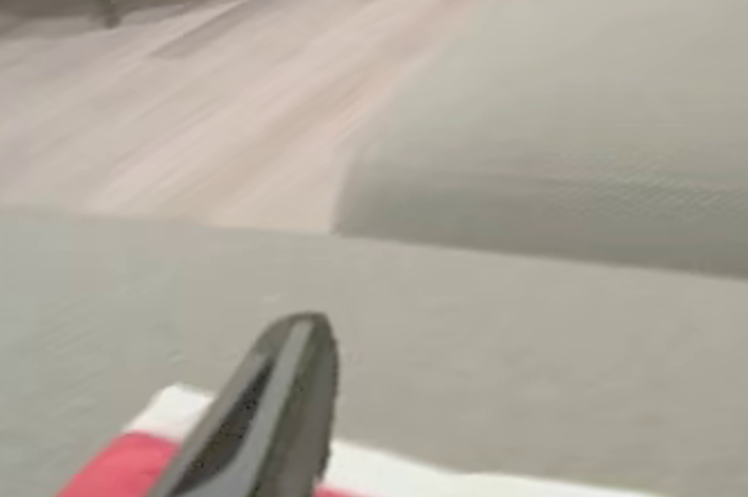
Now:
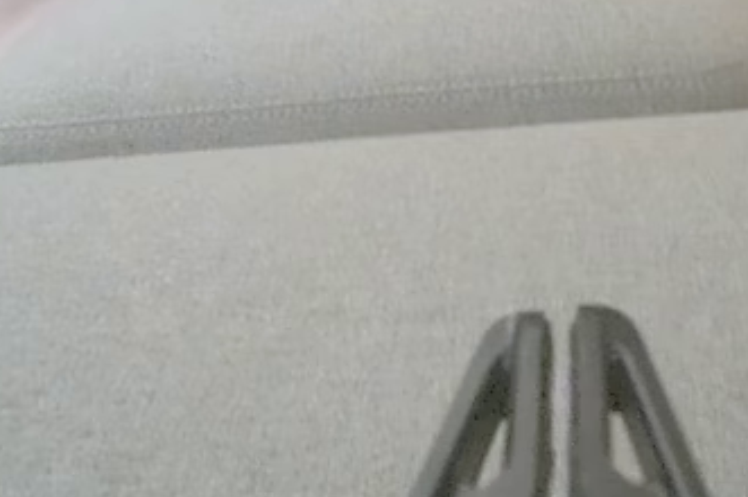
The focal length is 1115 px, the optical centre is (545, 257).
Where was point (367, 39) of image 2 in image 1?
out of view
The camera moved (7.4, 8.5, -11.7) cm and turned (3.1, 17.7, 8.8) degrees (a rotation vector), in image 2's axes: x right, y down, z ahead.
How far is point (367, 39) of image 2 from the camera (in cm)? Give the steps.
In image 1: out of view, so can't triangulate
Depth by eye ≈ 67.2 cm
